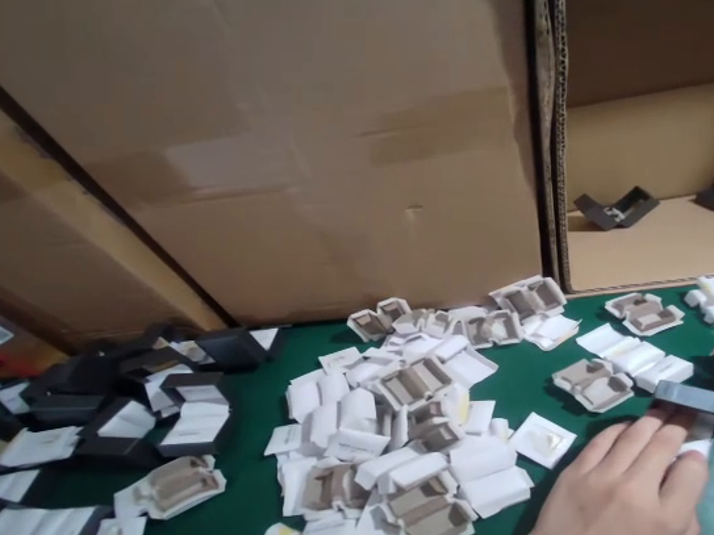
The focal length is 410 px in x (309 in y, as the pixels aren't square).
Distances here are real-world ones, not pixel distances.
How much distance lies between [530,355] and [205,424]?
0.990 ft

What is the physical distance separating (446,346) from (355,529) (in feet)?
0.65

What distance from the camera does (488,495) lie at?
0.766 feet

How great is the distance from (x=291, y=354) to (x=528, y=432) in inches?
10.88

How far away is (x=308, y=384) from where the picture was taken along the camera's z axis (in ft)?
1.29

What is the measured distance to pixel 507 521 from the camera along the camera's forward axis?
0.739 ft

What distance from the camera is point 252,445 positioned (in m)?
0.37

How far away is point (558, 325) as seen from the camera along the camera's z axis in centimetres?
36.5

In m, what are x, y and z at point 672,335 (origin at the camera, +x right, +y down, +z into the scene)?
(0.279, 0.077, 0.309)

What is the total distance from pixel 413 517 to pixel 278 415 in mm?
193

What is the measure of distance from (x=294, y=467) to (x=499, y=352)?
0.22 metres

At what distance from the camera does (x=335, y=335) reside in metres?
0.47

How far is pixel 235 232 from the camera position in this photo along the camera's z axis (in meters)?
0.44

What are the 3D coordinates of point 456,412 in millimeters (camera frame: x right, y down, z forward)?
(74, 147, 290)

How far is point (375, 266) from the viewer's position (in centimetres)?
42.3

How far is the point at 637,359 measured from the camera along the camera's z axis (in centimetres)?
29.4

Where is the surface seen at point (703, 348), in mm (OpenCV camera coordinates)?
(287, 86, 280)
